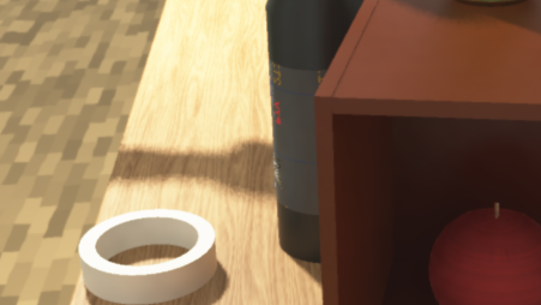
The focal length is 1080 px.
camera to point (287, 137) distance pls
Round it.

Approximately 30 inches.

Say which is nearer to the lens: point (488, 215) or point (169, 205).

Point (488, 215) is in front.

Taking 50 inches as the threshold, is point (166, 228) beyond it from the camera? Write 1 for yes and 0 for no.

0

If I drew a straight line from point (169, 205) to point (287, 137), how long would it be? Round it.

Roughly 7 inches.

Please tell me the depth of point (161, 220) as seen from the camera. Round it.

Approximately 32 inches.

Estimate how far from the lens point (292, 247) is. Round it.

It's about 31 inches away.

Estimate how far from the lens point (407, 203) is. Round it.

Roughly 30 inches from the viewpoint.

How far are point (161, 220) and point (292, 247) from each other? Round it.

4 inches

